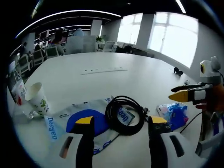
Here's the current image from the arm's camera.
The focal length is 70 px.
how much deeper in the frame is the round white table at pixel (147,70) than the blue plastic packet at pixel (173,113)
Give it in cm. Round it. Reply in plain English. In this image, the round white table at pixel (147,70) is behind the blue plastic packet at pixel (173,113) by roughly 38 cm.
How far back from the lens is the long white strip at pixel (103,71)? Give it in cm. Round it. Reply in plain English. The range from the camera to the long white strip at pixel (103,71) is 40 cm.
how much further back is pixel (107,33) compared to pixel (152,70)
Give it in cm. Round it. Reply in plain English. Pixel (107,33) is more remote from the camera than pixel (152,70) by 392 cm.
How far from the camera would you say pixel (124,111) is? Give it in cm. Round it. Reply in plain English. The photo places pixel (124,111) at a depth of 18 cm.
Work out which of pixel (111,41) and pixel (127,107) is closer to the camera. Reply in plain English. Comparing pixel (111,41) and pixel (127,107), the smaller distance from the camera belongs to pixel (127,107).
Tell me the distance between the camera and pixel (155,49). Give it in cm. Round it. Reply in plain English. Looking through the camera, pixel (155,49) is about 222 cm away.
Tell me the distance from the viewpoint to pixel (157,41). Give it in cm. Round it. Reply in plain English. The depth of pixel (157,41) is 204 cm.
